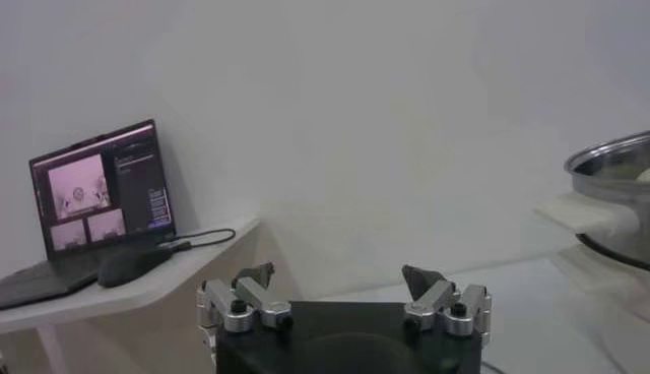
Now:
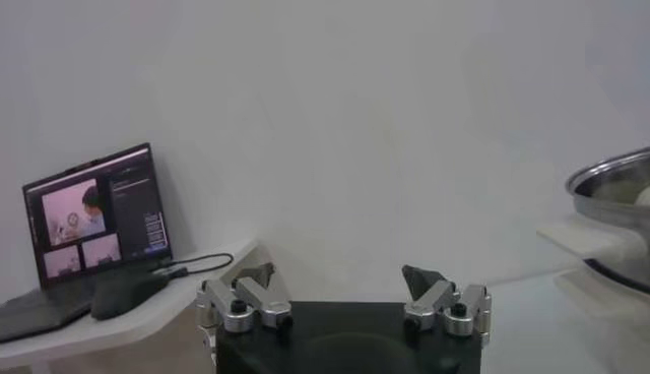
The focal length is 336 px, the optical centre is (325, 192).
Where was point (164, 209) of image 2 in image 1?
[167, 185]
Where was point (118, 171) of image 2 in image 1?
[123, 146]
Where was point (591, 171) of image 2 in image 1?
[591, 153]
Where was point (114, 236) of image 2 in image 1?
[118, 211]
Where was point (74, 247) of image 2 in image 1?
[80, 221]
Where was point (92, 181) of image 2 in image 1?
[98, 156]
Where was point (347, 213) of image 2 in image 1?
[349, 193]
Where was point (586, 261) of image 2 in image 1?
[578, 236]
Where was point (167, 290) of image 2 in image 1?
[171, 261]
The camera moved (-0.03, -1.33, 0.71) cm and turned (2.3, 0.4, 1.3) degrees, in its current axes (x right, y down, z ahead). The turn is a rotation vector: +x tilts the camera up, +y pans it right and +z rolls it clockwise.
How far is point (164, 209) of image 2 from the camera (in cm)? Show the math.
Match in image 1: (167, 185)
Lens distortion: small
Corrected for the turn = (167, 185) rotated by (-2.3, -0.4, -1.3) degrees = (164, 202)
Parallax in y = 202 − 209 = -7 px, too small to triangulate
Estimated depth ≈ 74.7 cm
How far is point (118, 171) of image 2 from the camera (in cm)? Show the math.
Match in image 1: (123, 146)
Lens distortion: small
Corrected for the turn = (123, 146) rotated by (-2.3, -0.4, -1.3) degrees = (120, 164)
Parallax in y = 164 − 171 = -7 px, too small to triangulate
Estimated depth ≈ 73.6 cm
